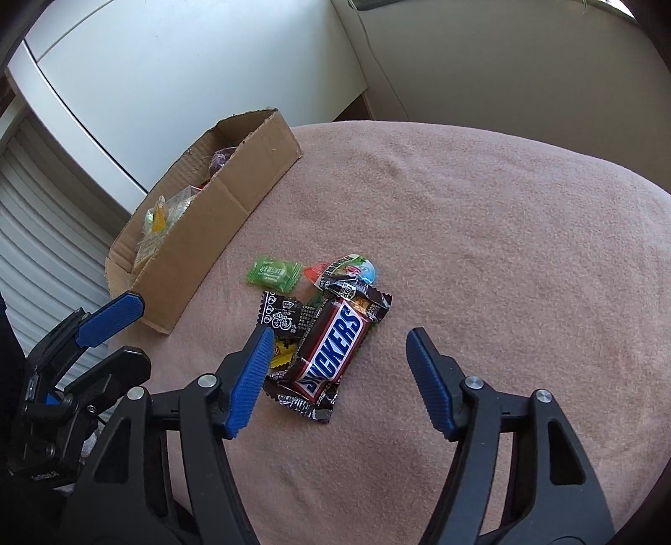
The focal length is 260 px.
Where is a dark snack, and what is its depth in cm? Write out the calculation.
Position in the image: (285, 315)
Opposite edges: (279, 338), (291, 297)
Size in pixels = √((291 - 279)² + (338 - 297)²) = 43 px
Actual size ≈ 2.5 cm
Distance from the camera = focal length × actual size / size in pixels = 260 × 2.5 / 43 = 15.1 cm
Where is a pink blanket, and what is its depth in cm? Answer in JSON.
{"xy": [529, 256], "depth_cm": 12.6}
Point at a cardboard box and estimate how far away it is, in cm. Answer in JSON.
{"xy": [171, 277], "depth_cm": 19.3}
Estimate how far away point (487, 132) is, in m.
0.189
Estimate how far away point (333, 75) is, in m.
0.505
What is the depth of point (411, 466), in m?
0.096
